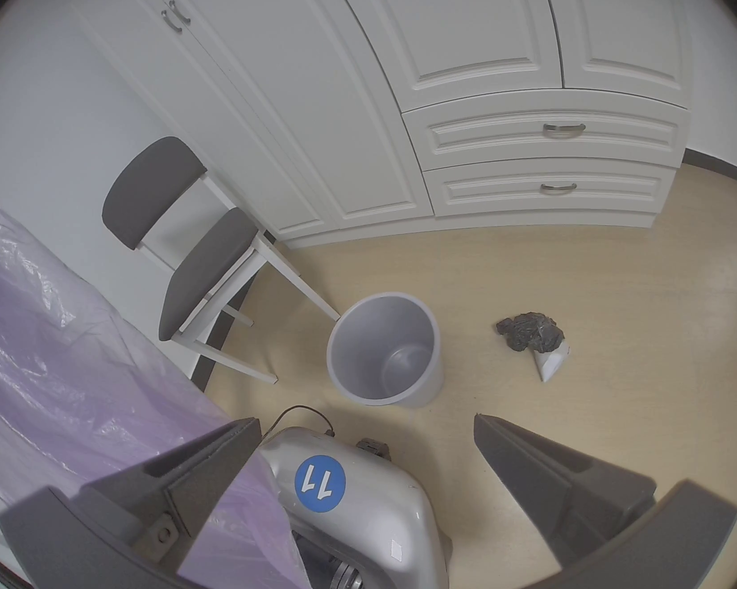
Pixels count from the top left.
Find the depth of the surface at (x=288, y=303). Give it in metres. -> 0.989 m
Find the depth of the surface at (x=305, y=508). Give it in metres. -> 0.281 m
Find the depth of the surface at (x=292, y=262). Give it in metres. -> 1.151 m
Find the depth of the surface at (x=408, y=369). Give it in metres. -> 0.614 m
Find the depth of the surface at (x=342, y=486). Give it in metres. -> 0.288 m
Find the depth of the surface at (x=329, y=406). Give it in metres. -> 0.644 m
